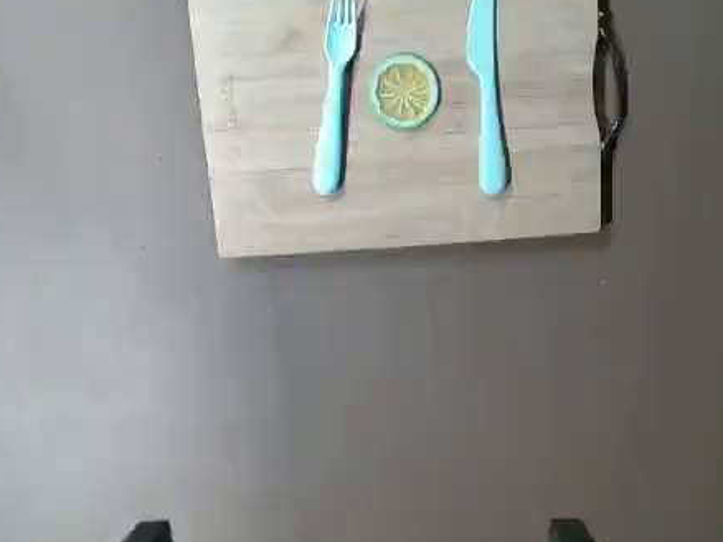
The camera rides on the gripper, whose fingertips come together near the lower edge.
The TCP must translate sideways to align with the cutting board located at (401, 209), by 0.7 centimetres right.
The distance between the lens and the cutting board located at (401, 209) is 55.2 centimetres.
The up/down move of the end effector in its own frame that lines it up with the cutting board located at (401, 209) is 8.8 centimetres up.
